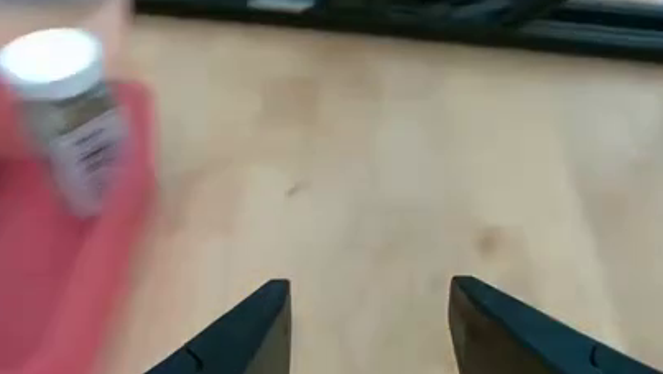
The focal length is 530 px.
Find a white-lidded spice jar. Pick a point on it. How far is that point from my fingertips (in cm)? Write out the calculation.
Where the fingertips would meet: at (366, 294), depth ≈ 11.0 cm
White-lidded spice jar: at (51, 61), depth ≈ 26.1 cm
Ahead = object depth − fingertip depth = 26.1 − 11.0 = 15.1 cm
Right of the fingertips ≈ -14.0 cm
Down from the fingertips ≈ -8.8 cm
Distance = √(ahead² + right² + down²) = √(15.1² + (-14.0)² + (-8.8)²) = 22.4 cm
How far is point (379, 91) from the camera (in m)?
0.431
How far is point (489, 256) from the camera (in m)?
0.335
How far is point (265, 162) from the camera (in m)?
0.374
